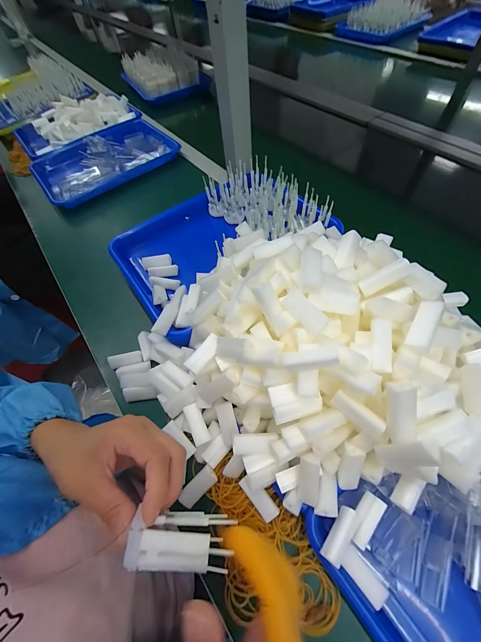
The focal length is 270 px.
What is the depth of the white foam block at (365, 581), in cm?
24.4
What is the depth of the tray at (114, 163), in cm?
70.1
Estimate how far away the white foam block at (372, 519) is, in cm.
25.4
